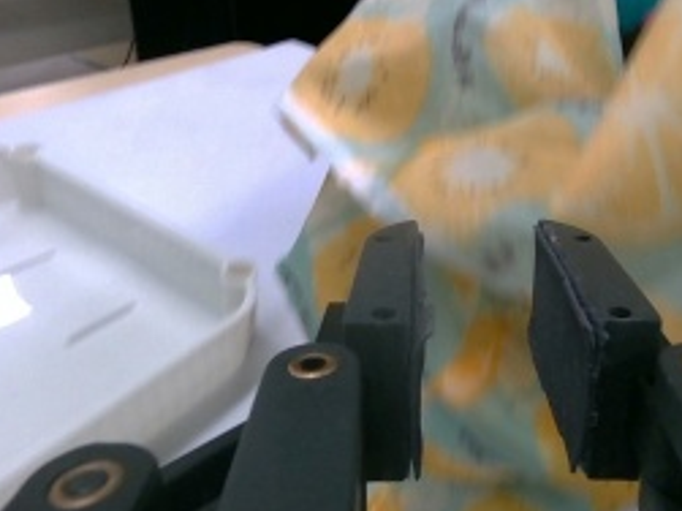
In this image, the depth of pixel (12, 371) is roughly 10.8 inches.
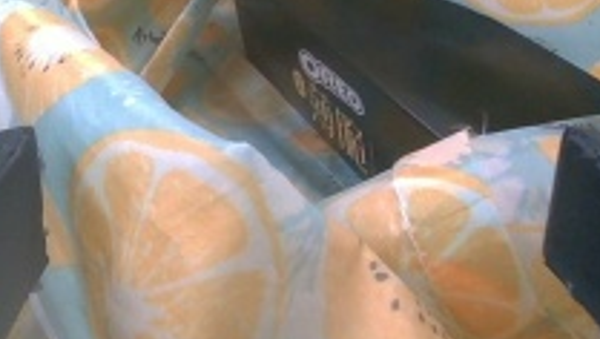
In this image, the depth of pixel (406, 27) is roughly 8.2 inches.
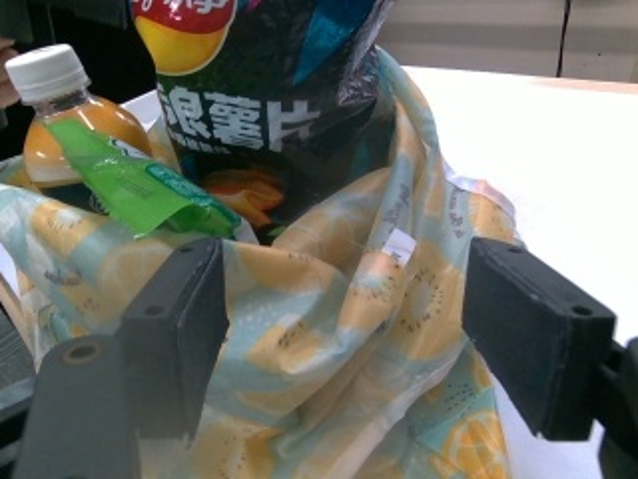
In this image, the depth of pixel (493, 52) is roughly 60.2 inches.
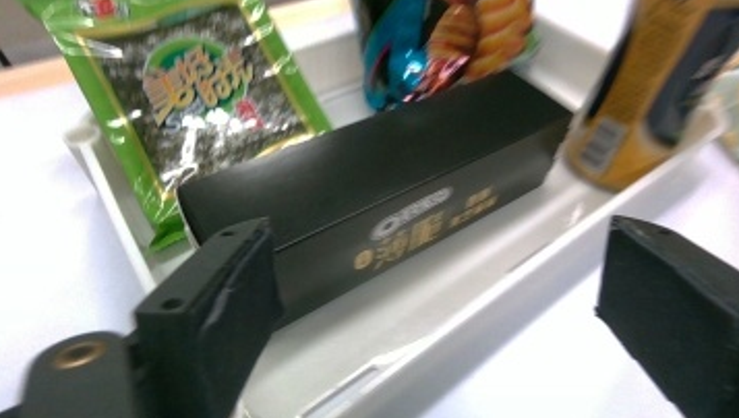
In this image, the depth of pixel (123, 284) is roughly 8.6 inches.
